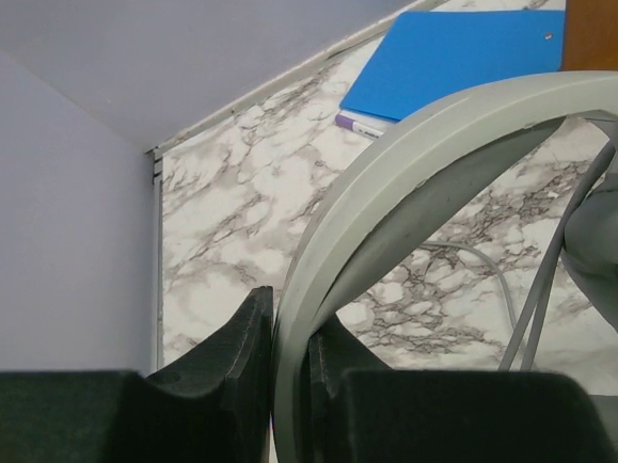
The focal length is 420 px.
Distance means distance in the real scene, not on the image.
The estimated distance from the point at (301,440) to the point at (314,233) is 0.054 metres.
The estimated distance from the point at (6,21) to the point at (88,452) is 0.647 metres.
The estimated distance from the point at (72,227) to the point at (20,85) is 0.198 metres.
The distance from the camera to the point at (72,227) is 0.527 metres.
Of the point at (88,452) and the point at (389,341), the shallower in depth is the point at (88,452).
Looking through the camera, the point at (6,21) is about 0.506 metres away.
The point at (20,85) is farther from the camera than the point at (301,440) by 0.436 metres.
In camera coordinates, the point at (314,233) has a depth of 0.109 metres.
